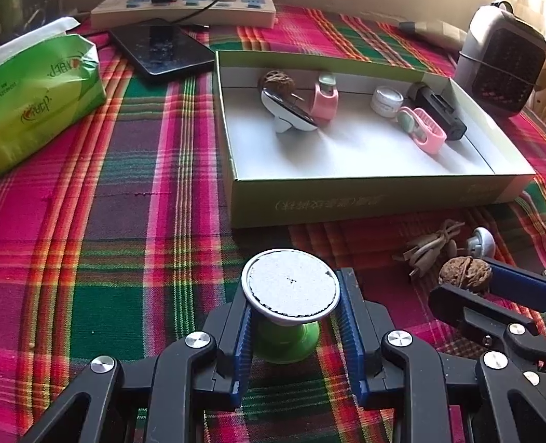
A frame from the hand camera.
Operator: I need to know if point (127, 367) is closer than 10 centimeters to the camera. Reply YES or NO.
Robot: YES
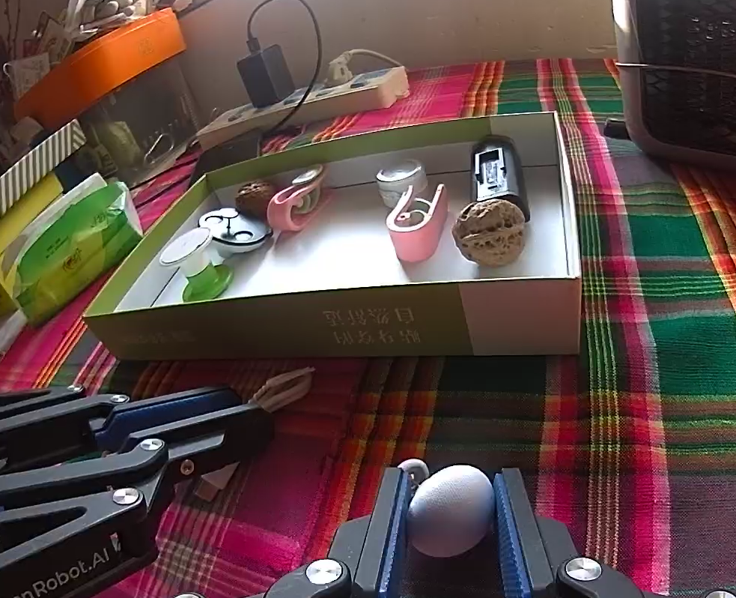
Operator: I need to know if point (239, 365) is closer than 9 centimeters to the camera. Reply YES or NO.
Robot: NO
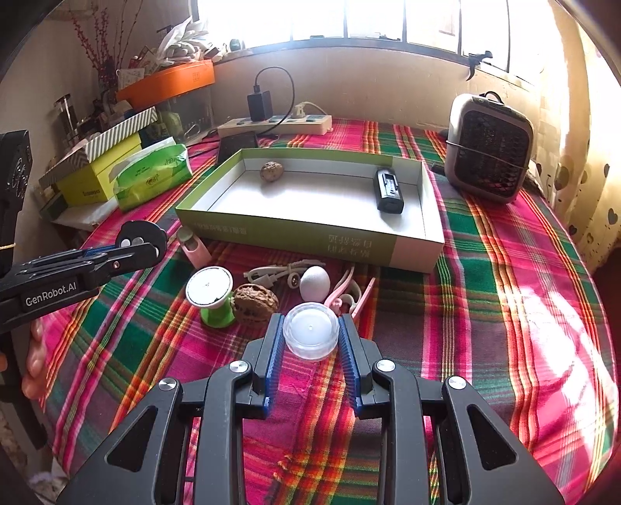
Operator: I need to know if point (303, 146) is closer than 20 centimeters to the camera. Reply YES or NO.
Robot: NO
